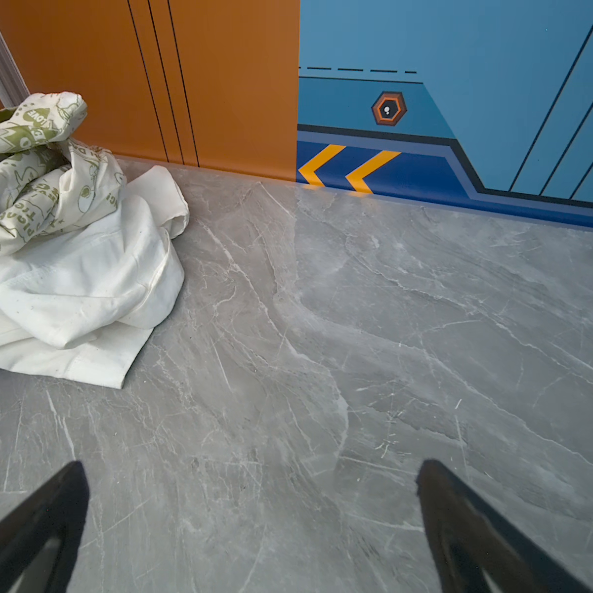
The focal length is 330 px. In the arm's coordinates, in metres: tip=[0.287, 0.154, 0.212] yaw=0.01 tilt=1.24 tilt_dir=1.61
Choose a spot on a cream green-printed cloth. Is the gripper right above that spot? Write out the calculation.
Cream green-printed cloth: pixel (1, 182)
Going straight down, the gripper lands at: (274, 569)
Offset right in the picture ≈ -0.217 m
Offset up in the picture ≈ 0.234 m
Picture right, in the arm's axes = (cos(yaw), sin(yaw)) = (cos(0.01), sin(0.01)) = (1.000, 0.010)
Picture up, in the arm's axes = (-sin(yaw), cos(yaw)) = (-0.010, 1.000)
Move = offset right × picture right + offset up × picture up = -0.217 × (1.000, 0.010) + 0.234 × (-0.010, 1.000) = (-0.219, 0.232) m
New position = tip + move = (0.287, 0.154) + (-0.219, 0.232) = (0.068, 0.386) m
Length of the move = √((-0.219)² + 0.232²) = 0.319 m
Lined up (within 0.02 m)? 0.319 ≥ 0.02, so no
